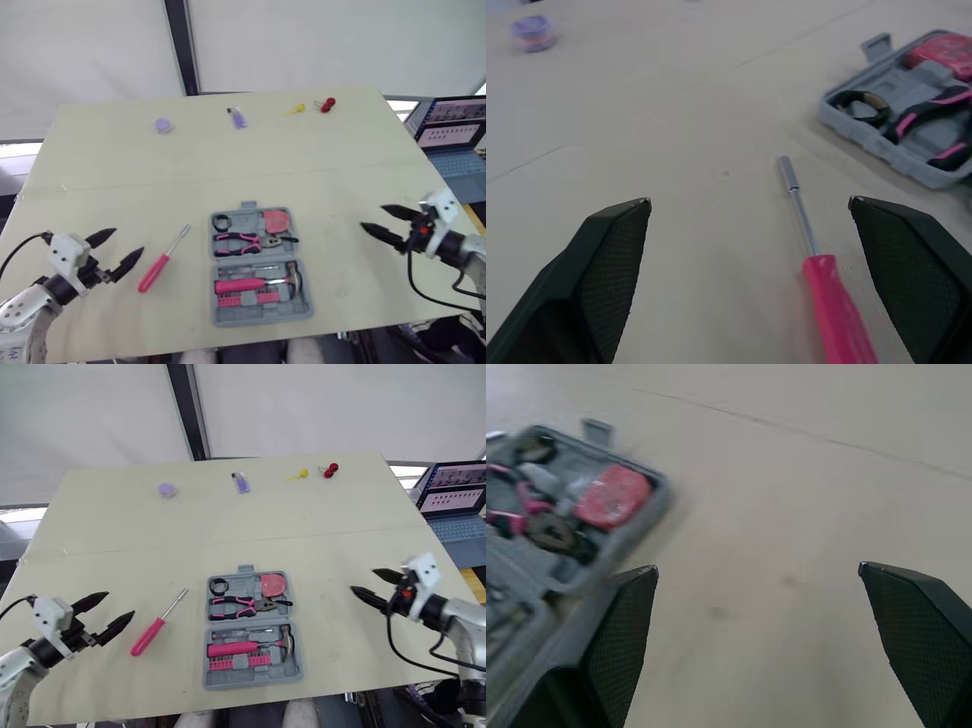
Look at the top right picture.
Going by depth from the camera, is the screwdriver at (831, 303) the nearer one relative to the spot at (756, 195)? Yep.
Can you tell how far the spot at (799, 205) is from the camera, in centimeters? 20.4 centimeters.
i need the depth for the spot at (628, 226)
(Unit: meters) 0.083 meters.
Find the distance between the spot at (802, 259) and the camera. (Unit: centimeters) 17.7 centimeters.
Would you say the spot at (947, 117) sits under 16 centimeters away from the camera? Nope.
